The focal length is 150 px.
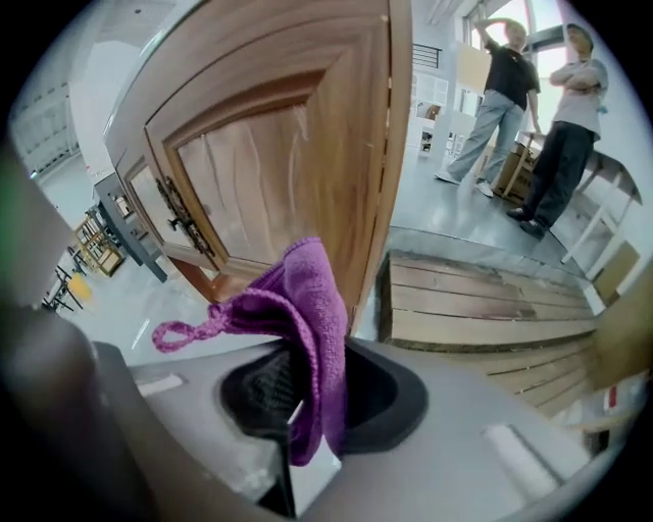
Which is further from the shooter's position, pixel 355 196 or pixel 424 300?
pixel 424 300

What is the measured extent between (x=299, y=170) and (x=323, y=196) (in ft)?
0.117

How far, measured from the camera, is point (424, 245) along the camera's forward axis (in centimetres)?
59.4

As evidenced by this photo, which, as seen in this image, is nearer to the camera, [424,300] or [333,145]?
[333,145]

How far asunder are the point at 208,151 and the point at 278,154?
0.103 metres

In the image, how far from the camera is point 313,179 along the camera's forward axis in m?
0.142

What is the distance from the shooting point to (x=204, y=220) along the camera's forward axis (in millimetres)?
209

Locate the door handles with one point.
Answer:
[187, 219]

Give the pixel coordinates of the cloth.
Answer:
[311,326]

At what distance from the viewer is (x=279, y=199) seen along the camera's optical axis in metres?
0.165

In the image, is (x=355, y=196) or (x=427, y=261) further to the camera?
(x=427, y=261)

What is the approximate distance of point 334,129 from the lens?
0.108 metres

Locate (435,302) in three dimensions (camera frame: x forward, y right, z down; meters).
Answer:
(0.464, 0.370, 0.154)

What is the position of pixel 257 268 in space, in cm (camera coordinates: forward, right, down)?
(25.0, -12.3, 1.8)

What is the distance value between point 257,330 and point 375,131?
0.552 ft

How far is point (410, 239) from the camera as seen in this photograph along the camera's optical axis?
23.70 inches

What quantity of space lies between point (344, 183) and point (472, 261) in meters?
0.782

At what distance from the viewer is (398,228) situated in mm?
597

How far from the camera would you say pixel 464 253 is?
549 millimetres
